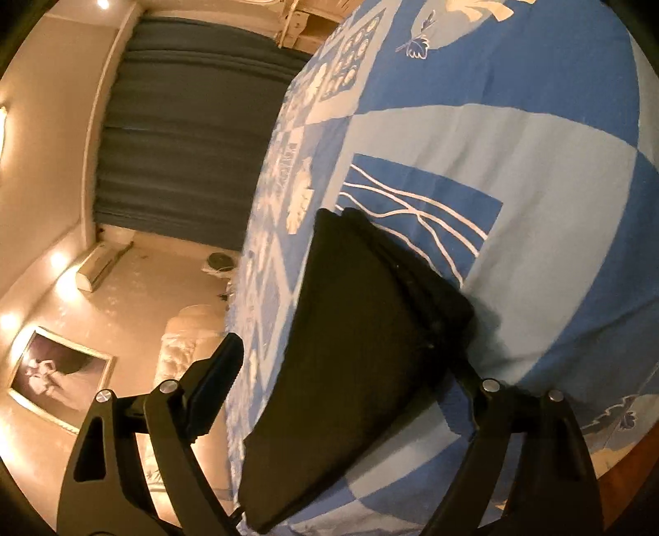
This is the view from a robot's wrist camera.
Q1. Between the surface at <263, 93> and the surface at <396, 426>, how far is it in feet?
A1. 10.3 feet

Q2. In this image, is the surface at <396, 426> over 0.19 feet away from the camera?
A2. Yes

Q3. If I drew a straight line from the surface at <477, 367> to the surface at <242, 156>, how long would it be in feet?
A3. 10.1 feet

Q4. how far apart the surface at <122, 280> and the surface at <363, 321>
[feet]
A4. 10.9 feet

